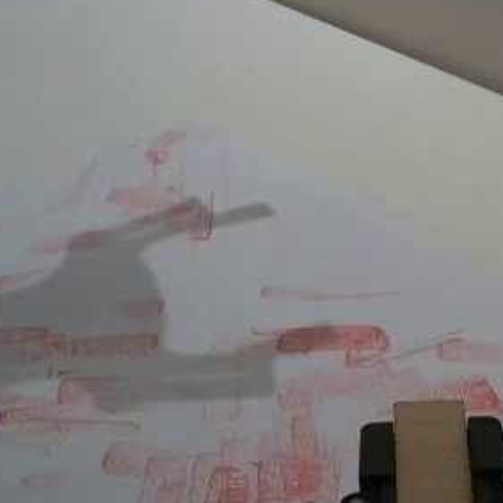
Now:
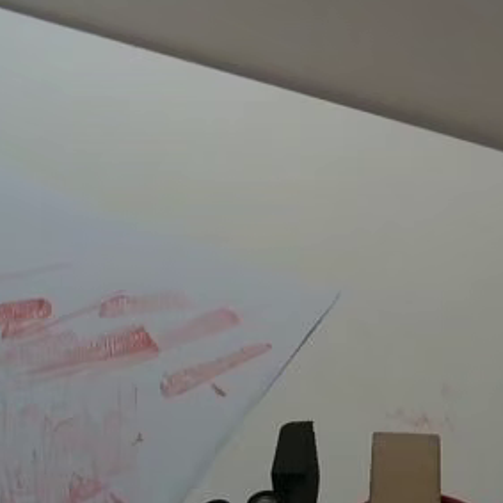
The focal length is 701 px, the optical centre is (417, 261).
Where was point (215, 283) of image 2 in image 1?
out of view
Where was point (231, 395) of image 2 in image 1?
out of view
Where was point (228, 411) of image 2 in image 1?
out of view
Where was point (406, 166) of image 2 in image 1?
out of view
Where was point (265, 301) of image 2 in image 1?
out of view
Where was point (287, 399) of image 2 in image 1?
out of view
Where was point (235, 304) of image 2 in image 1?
out of view
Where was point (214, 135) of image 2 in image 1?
out of view
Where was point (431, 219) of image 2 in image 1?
out of view
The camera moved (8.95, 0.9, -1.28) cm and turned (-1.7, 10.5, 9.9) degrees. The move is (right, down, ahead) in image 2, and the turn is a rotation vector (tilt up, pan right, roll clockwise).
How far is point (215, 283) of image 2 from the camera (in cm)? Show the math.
Same point in image 1: out of view, so can't triangulate
Depth by eye ≈ 28.7 cm
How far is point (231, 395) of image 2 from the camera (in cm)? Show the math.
Same point in image 1: out of view, so can't triangulate
Depth by eye ≈ 24.5 cm
